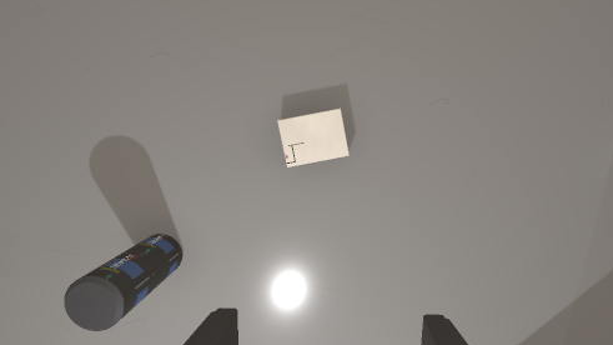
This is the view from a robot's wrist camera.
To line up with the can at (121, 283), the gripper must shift left.
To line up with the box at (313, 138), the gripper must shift left.
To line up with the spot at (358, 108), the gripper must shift right.
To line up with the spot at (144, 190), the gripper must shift left.
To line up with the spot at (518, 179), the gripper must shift right.
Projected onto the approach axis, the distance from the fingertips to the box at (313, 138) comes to 29 centimeters.
